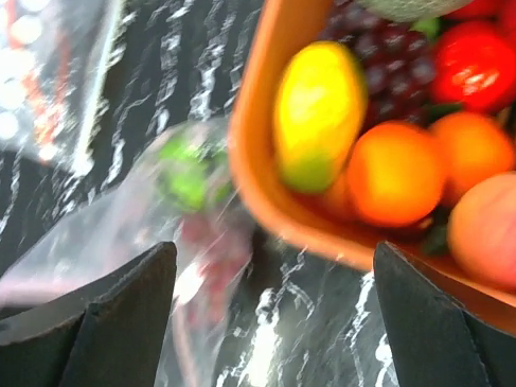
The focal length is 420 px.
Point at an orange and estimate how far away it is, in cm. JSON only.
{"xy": [395, 166], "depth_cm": 27.5}
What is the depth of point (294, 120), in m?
0.291
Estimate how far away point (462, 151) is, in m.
0.294
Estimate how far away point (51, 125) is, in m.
0.529
